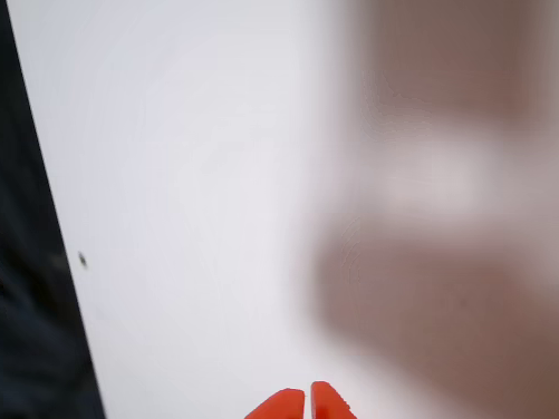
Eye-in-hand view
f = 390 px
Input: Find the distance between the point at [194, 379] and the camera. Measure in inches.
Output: 8.0 inches
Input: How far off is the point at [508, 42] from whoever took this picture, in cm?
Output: 8.0 centimetres
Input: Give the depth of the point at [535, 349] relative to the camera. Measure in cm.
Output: 10.1 centimetres
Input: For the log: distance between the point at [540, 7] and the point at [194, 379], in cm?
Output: 20.4 centimetres
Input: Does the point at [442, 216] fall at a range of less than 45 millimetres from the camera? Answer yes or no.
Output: no
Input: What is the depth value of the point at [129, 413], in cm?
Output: 27.0 centimetres
